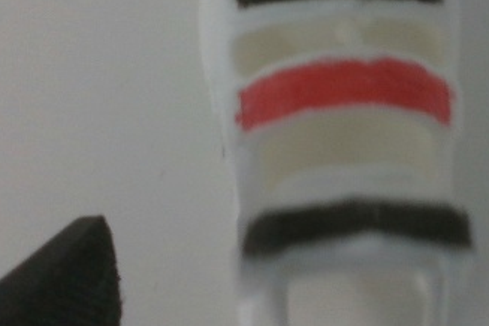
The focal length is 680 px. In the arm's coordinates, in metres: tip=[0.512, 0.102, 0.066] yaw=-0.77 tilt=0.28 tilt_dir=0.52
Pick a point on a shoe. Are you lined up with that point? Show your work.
Shoe: pixel (341, 100)
Where the gripper would land: (331, 240)
Error right in the image ≈ 0.004 m
Error up in the image ≈ 0.025 m
Image right, in the arm's axes = (cos(yaw), sin(yaw)) = (cos(-0.77), sin(-0.77)) = (0.718, -0.696)
Image up, in the arm's axes = (-sin(yaw), cos(yaw)) = (0.696, 0.718)
Move = error right × image right + error up × image up = 0.004 × (0.718, -0.696) + 0.025 × (0.696, 0.718) = (0.020, 0.015) m
New position = tip + move = (0.512, 0.102) + (0.020, 0.015) = (0.532, 0.117) m
Length of the move = √(0.020² + 0.015²) = 0.025 m
Lined up (within 0.02 m)? 0.025 ≥ 0.02, so no
